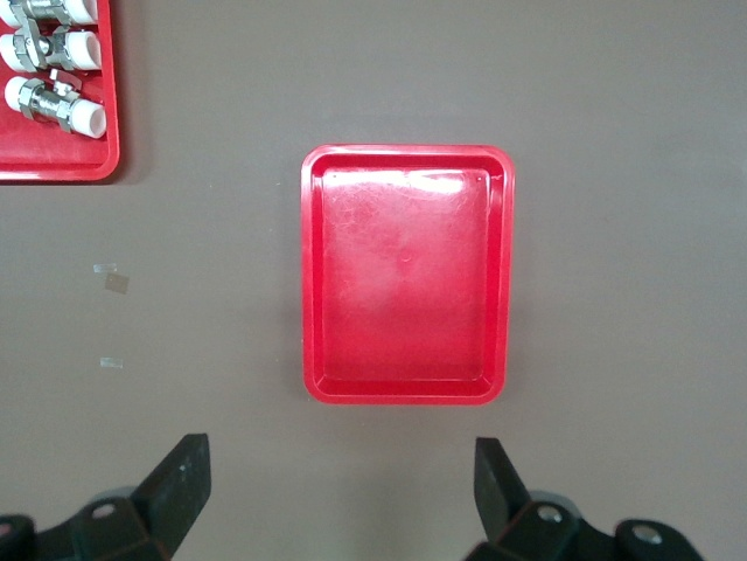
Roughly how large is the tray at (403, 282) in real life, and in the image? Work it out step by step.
True size ≈ 32.7 cm
Opposite edges: (405, 403), (408, 146)
Size in pixels = √((408 − 405)² + (403 − 146)²) = 257 px
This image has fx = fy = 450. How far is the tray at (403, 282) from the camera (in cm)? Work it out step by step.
Distance = focal length × true size ÷ size in pixels = 450 × 32.7 ÷ 257 = 57.3 cm
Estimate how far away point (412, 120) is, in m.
0.57
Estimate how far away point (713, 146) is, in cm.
57.7
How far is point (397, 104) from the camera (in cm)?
57.3
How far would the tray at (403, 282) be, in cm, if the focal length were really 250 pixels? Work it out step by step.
Distance = focal length × true size ÷ size in pixels = 250 × 32.7 ÷ 257 = 31.8 cm
